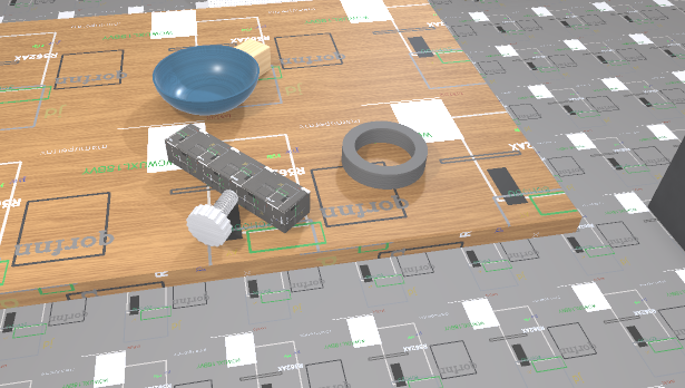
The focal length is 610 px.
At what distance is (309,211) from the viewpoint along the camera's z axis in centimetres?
71.0

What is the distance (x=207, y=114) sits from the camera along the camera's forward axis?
81.4 centimetres

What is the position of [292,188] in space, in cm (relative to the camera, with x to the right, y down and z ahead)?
(-5.7, -0.6, 69.0)

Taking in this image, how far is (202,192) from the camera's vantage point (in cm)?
73.0

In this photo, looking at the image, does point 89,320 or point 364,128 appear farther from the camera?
point 89,320

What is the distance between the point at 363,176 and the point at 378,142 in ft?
0.286

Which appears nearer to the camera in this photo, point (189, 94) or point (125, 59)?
point (189, 94)

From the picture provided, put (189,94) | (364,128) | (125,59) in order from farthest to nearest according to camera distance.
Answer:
(125,59) > (189,94) > (364,128)

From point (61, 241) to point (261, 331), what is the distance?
1059mm

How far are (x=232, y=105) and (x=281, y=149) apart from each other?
0.093 m

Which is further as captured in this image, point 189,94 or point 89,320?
point 89,320

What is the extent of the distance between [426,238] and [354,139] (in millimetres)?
163

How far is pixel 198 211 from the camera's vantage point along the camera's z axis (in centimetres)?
64.4

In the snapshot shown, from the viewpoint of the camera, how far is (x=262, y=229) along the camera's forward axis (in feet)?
2.267

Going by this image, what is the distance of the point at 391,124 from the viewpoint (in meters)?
0.805

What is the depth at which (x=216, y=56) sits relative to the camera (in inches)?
35.29

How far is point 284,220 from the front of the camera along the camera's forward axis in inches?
26.45

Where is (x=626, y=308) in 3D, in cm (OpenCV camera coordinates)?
(80.1, 32.2, 179.1)

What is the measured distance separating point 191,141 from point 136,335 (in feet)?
3.497

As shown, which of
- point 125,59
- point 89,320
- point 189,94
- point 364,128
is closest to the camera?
point 364,128

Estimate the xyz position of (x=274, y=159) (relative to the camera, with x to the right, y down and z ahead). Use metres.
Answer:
(-0.087, -0.044, 0.780)

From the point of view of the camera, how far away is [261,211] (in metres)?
0.693

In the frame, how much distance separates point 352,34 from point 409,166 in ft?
1.225
